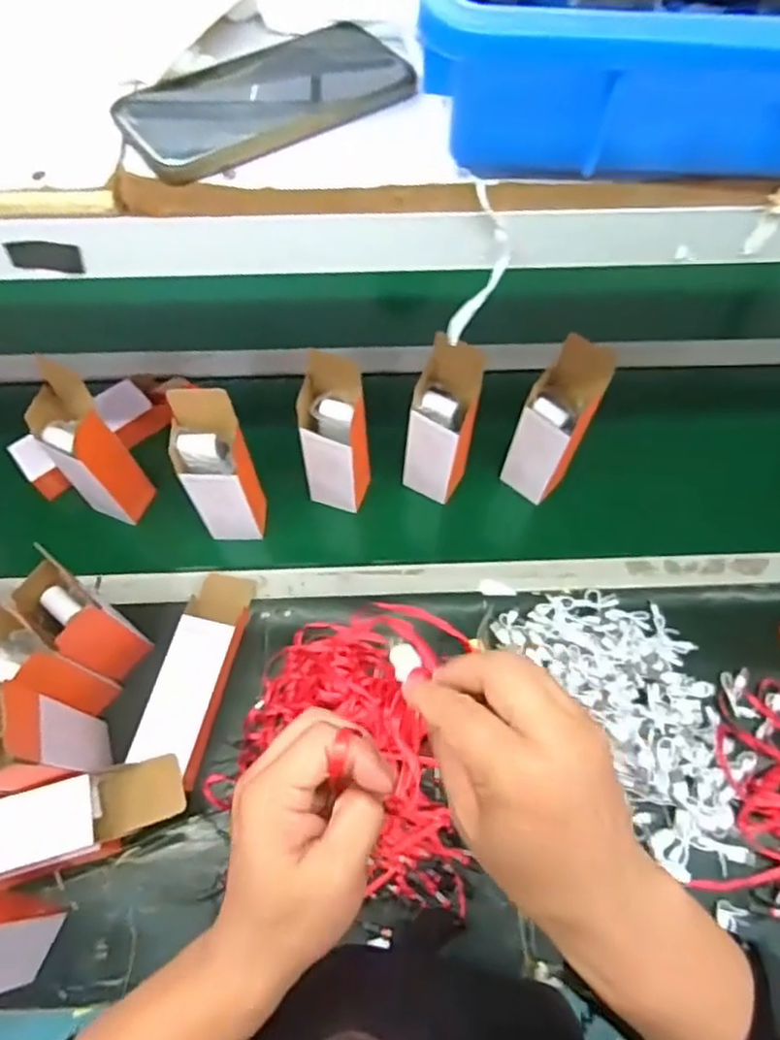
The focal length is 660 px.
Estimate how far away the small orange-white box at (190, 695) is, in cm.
74.3
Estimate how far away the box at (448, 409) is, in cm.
78.5
